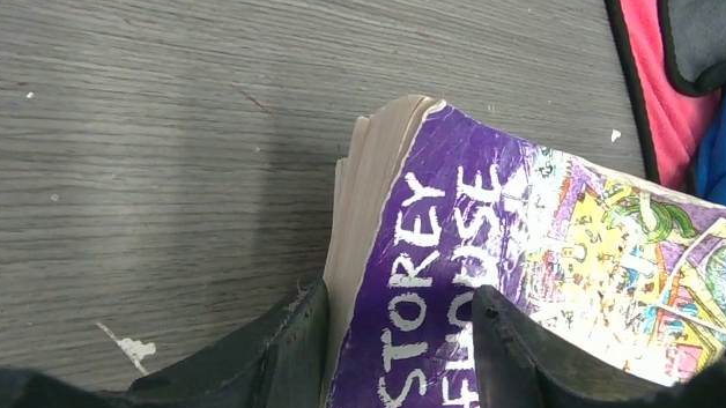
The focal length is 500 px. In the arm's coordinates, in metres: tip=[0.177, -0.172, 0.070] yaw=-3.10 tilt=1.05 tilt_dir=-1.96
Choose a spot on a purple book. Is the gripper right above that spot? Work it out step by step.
Purple book: at (658, 276)
Going straight down, the gripper lands at: (399, 292)
Gap right in the image ≈ 0.101 m
Gap up in the image ≈ 0.003 m
Image right, in the arm's axes = (cos(yaw), sin(yaw)) = (cos(-3.10), sin(-3.10)) = (-0.999, -0.042)
Image up, in the arm's axes = (-sin(yaw), cos(yaw)) = (0.042, -0.999)
Move = gap right × image right + gap up × image up = 0.101 × (-0.999, -0.042) + 0.003 × (0.042, -0.999) = (-0.101, -0.007) m
New position = tip + move = (0.177, -0.172) + (-0.101, -0.007) = (0.076, -0.179) m
Length of the move = √((-0.101)² + (-0.007)²) = 0.101 m
Lined up (within 0.02 m)? 0.101 ≥ 0.02, so no
